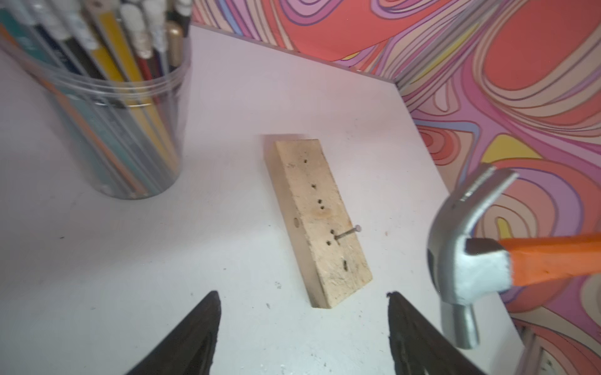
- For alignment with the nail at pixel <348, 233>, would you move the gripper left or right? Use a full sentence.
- For alignment with the nail at pixel <348, 233>, the direction of travel is right.
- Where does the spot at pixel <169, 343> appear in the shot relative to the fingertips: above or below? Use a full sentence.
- The spot at pixel <169, 343> appears below the fingertips in the shot.
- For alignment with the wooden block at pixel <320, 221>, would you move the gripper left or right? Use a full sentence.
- For alignment with the wooden block at pixel <320, 221>, the direction of travel is right.
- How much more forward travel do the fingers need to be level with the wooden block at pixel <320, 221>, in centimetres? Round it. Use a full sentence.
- In the pointing direction, the distance still to close between the jaws and the wooden block at pixel <320, 221> is 16 centimetres.
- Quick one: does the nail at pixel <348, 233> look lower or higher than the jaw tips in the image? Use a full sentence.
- The nail at pixel <348, 233> is higher in the image.
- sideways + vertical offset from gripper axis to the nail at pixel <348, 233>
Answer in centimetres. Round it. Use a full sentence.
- The sideways and vertical offset from the gripper's axis to the nail at pixel <348, 233> is 6 centimetres right and 9 centimetres down.
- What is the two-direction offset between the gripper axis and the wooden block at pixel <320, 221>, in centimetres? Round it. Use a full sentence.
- Aligning the claw with the wooden block at pixel <320, 221> in the tool frame takes 2 centimetres right and 7 centimetres down.
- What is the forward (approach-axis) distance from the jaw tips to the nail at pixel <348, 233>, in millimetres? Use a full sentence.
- The fingertips would come level with the nail at pixel <348, 233> after a forward move of 162 millimetres.
